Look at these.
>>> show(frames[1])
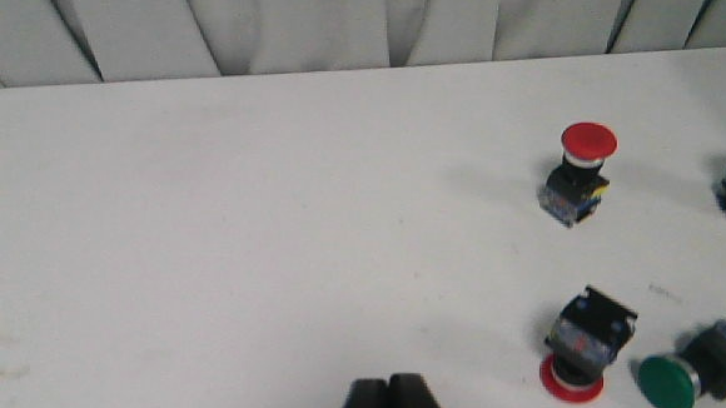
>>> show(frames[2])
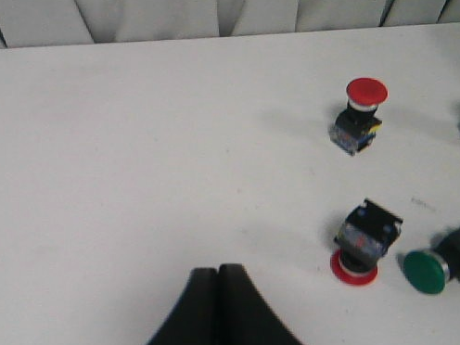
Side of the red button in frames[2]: right.
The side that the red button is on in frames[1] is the right.
